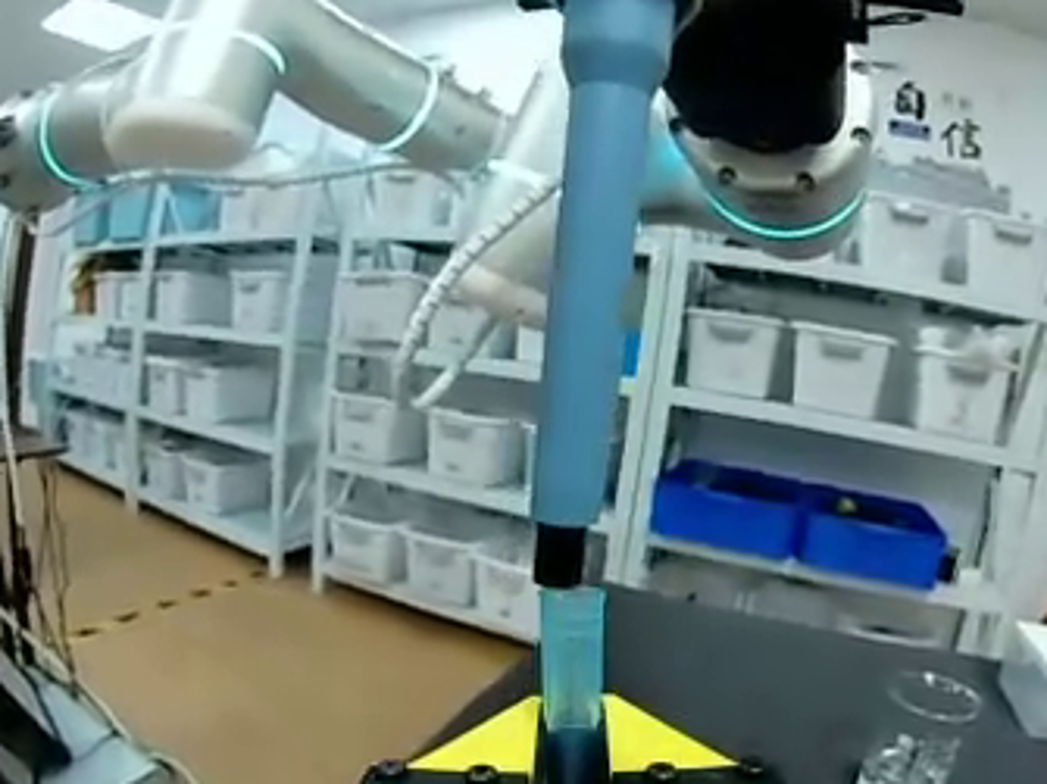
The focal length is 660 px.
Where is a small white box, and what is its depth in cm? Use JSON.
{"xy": [732, 345], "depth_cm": 183.1}
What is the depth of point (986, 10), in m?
1.723
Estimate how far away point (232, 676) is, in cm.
167.3
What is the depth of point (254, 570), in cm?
244.7
